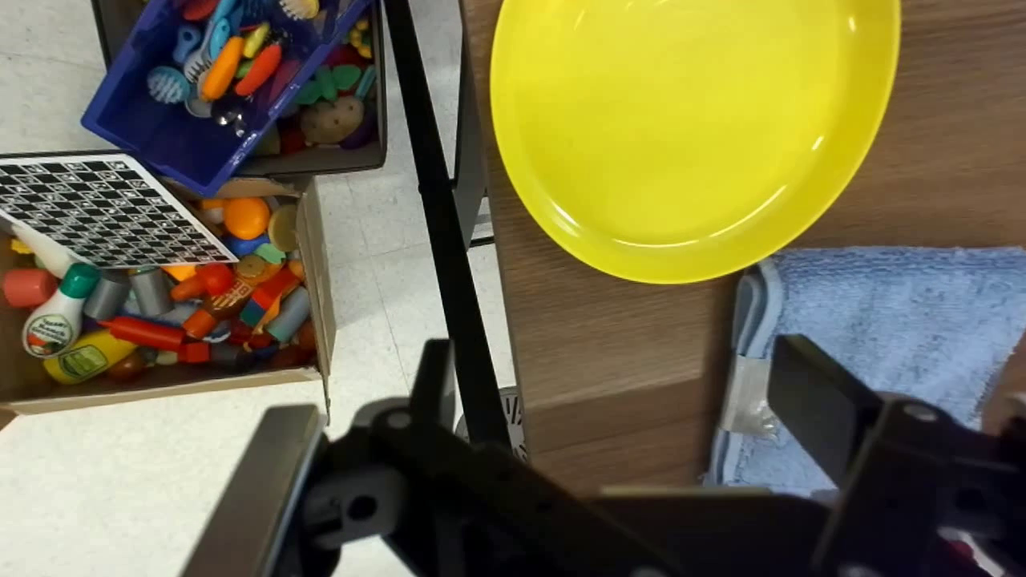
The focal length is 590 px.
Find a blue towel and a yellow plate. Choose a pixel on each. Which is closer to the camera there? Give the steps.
Blue towel: at (910, 311), depth ≈ 30.1 cm
Yellow plate: at (689, 109), depth ≈ 26.1 cm
Depths: 26.1 < 30.1
Closer to the camera: yellow plate
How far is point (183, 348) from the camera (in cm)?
87.1
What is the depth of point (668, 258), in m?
0.28
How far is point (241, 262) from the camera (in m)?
0.84
